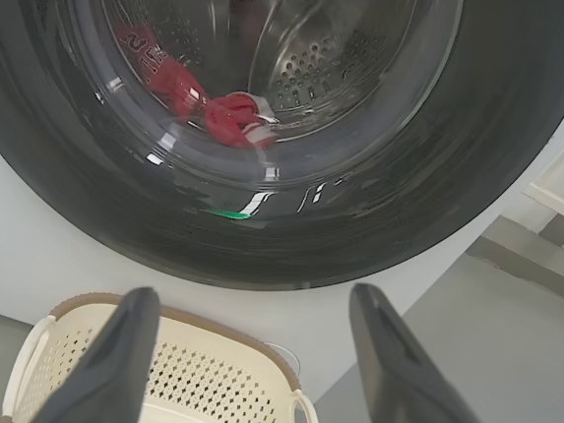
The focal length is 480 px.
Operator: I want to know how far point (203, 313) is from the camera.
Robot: Around 0.547 m.
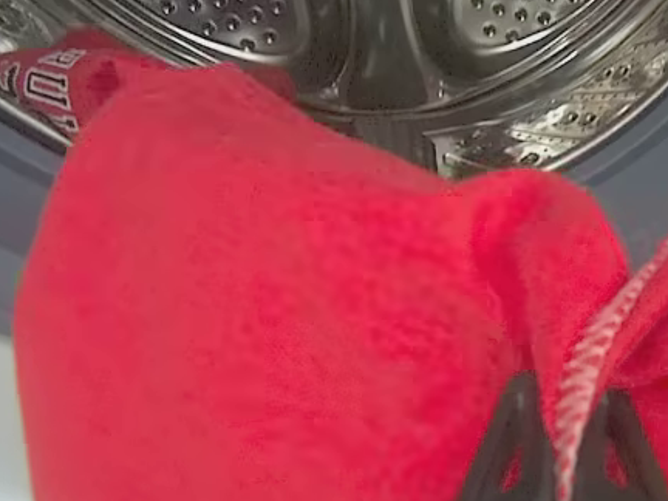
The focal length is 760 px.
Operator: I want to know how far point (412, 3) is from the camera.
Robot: Around 0.501 m.
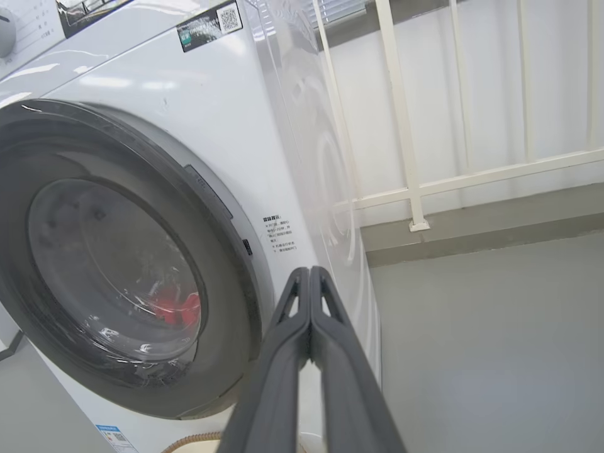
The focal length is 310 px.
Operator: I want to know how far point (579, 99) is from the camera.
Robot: Around 1.033 m.
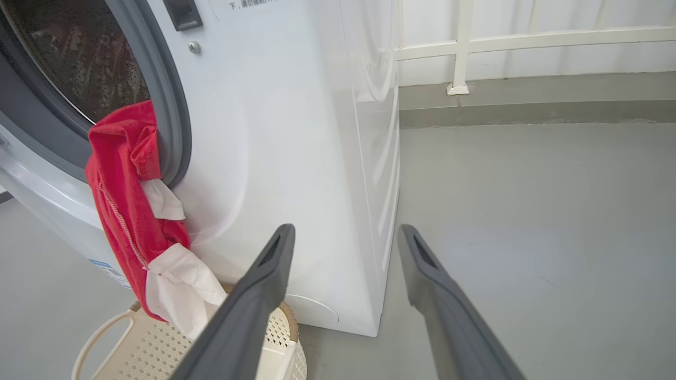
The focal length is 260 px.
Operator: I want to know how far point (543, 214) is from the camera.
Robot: Around 0.564 m.
